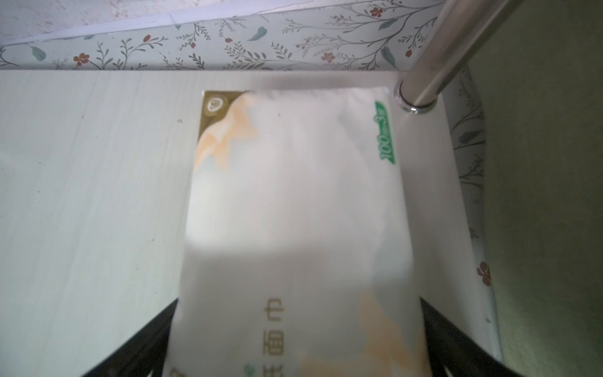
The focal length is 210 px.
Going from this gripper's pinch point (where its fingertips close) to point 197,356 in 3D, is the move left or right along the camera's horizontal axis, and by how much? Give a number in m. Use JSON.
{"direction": "left", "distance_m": 0.031}

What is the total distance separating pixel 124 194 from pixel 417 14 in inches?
14.35

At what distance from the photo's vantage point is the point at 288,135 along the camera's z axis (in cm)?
8.5

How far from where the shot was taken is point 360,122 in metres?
0.088

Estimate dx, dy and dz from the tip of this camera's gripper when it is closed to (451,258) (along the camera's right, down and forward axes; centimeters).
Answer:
(9.1, -0.9, 3.0)

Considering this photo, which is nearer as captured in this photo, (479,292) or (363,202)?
(363,202)

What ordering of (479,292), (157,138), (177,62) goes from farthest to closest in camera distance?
(177,62) → (157,138) → (479,292)

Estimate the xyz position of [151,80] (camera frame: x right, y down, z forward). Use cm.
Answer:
(-11.6, -7.6, 16.6)

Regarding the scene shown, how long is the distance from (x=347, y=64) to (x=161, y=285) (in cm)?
26.6

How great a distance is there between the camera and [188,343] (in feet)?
0.210

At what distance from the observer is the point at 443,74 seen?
12.7 cm

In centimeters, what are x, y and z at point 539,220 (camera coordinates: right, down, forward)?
(12.3, 1.7, 10.8)

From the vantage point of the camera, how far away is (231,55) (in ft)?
0.840

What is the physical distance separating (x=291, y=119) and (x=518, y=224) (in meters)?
0.147

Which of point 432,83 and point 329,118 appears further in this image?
point 432,83

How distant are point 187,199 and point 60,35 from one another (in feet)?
1.138

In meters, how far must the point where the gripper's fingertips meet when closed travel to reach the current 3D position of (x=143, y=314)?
0.095

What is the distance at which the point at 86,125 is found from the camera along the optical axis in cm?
15.6

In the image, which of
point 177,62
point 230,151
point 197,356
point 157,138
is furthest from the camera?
point 177,62

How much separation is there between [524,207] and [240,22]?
32.9 centimetres

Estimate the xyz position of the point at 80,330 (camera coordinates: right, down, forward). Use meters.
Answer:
(-0.123, 0.077, 0.119)

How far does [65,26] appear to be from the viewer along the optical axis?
0.940 feet

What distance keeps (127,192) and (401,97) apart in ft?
0.663

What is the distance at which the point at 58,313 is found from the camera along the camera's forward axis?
0.399ft

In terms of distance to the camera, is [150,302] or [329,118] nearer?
[329,118]

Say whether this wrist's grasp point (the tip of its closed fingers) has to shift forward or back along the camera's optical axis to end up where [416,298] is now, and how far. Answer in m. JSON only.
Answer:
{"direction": "back", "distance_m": 0.025}

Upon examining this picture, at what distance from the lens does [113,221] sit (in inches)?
5.34
